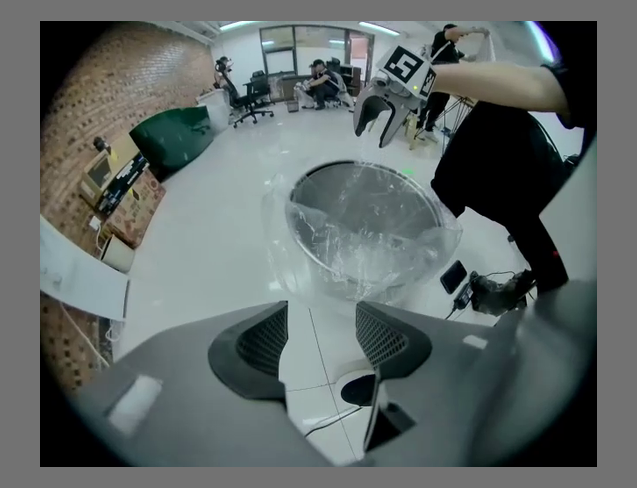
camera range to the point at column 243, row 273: 44.4 cm
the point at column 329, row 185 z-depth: 25.4 cm
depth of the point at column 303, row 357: 31.5 cm
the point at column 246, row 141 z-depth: 105.7 cm
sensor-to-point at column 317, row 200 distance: 25.3 cm
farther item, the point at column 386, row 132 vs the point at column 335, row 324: the point at column 335, row 324
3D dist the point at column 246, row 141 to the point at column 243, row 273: 139.4 cm
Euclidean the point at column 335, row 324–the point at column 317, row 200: 34.5 cm
